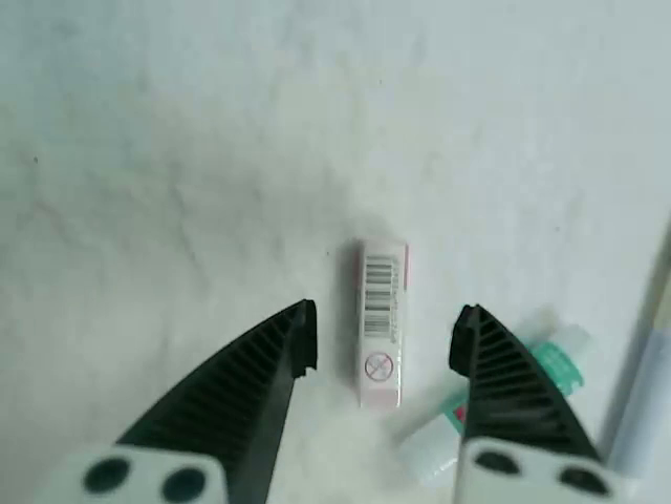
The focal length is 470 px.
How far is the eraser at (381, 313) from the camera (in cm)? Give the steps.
True size ≈ 6.2 cm
Edge pixels: (379, 405), (384, 239)
Size in pixels = √((384 − 379)² + (405 − 239)²) = 166 px
Depth = focal length × true size ÷ size in pixels = 470 × 6.2 ÷ 166 = 17.6 cm
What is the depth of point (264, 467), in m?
0.096
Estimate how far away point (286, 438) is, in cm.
18.4
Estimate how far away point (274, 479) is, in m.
0.184
